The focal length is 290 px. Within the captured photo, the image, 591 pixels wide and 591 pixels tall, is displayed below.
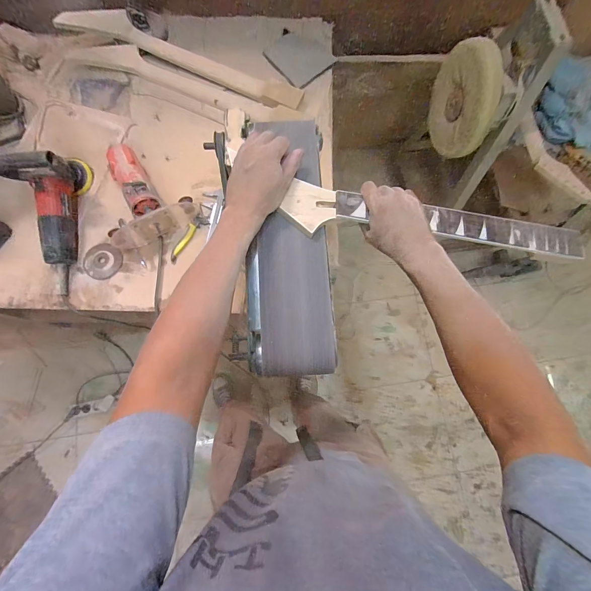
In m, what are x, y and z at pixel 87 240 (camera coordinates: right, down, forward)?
(-0.498, -0.131, 0.699)

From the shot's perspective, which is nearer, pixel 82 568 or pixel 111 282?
pixel 82 568

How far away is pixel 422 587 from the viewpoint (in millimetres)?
208

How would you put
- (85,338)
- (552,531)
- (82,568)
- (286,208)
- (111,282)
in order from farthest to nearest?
(85,338) → (111,282) → (286,208) → (552,531) → (82,568)

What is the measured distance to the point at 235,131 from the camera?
478mm

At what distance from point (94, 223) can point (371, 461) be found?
80.0 centimetres

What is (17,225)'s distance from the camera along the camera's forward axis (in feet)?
2.288

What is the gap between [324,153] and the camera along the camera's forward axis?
0.770 m

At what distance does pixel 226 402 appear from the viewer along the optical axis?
4.061 feet

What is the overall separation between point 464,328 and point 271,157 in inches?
13.00

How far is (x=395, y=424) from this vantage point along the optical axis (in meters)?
1.271

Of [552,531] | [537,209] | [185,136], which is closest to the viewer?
[552,531]

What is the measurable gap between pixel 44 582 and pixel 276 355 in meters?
0.273

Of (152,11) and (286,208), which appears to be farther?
(152,11)

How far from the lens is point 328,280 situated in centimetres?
42.7

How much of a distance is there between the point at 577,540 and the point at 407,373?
1.151 metres

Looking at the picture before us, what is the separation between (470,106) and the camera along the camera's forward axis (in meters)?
0.730

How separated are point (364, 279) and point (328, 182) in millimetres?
701

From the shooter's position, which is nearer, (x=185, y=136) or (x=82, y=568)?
(x=82, y=568)

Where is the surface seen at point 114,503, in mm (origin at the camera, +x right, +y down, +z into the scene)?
(-117, 135, 189)

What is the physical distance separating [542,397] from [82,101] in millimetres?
1147

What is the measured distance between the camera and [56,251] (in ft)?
2.078

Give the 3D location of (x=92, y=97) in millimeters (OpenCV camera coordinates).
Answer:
(-550, -537, 791)
